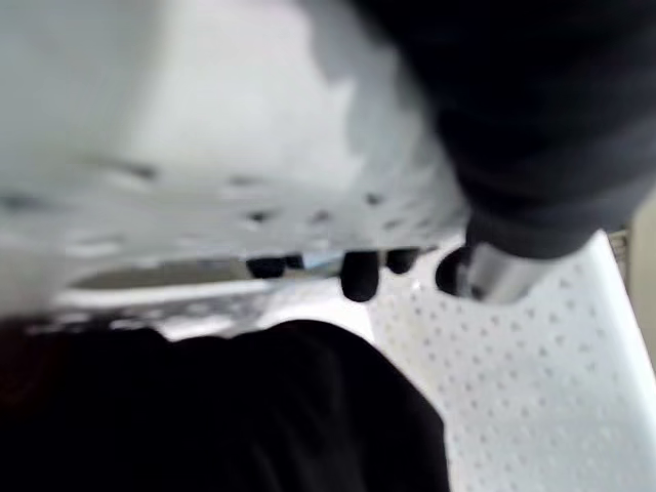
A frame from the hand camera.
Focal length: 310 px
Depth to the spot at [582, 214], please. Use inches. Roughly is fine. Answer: about 2 in
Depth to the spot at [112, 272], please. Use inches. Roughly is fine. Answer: about 2 in
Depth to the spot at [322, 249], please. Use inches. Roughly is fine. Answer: about 3 in
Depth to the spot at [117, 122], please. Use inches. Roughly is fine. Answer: about 1 in
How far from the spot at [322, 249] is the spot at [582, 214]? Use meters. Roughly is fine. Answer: about 0.05 m
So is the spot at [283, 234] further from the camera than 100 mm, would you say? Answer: no
